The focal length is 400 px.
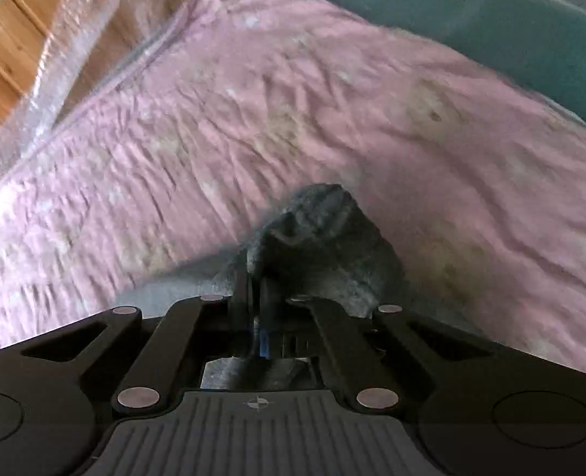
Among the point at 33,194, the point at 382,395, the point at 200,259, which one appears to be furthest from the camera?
the point at 33,194

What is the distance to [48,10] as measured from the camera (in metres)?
0.39

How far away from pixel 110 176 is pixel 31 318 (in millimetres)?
180

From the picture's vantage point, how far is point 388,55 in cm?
34.7

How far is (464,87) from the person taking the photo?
0.996 ft

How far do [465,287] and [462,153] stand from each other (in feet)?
0.34

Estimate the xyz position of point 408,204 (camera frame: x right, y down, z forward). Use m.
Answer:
(0.081, -0.023, 0.277)

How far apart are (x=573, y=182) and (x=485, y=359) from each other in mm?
241

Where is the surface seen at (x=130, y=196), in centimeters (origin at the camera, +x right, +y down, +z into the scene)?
(-16.3, -4.1, 38.3)

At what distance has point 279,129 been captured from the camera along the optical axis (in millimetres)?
354

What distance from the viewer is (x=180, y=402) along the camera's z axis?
61 mm

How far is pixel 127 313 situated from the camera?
89 mm

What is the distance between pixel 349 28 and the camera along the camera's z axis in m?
0.38

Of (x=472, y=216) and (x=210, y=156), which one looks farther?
(x=210, y=156)

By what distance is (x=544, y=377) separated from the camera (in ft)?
0.20

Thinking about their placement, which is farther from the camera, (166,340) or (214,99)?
(214,99)

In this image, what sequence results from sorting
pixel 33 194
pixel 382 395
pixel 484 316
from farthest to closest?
1. pixel 33 194
2. pixel 484 316
3. pixel 382 395

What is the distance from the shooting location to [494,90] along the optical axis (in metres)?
0.29

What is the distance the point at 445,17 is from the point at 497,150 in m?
0.17

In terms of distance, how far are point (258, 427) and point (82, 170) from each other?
0.46 metres

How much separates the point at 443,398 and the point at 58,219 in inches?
18.18

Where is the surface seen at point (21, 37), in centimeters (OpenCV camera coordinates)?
(-35.1, -25.8, 39.2)

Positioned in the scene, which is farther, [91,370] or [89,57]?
[89,57]
